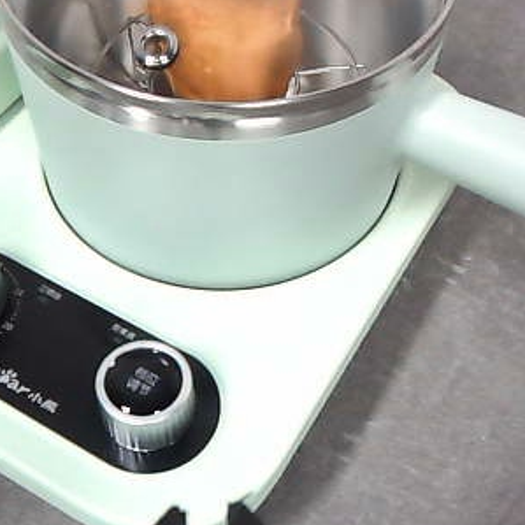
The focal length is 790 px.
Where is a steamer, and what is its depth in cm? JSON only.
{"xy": [223, 186], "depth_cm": 25.8}
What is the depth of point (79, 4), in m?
0.301
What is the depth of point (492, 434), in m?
0.337
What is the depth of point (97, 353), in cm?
29.1
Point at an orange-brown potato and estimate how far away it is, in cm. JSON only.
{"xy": [223, 21], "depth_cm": 26.3}
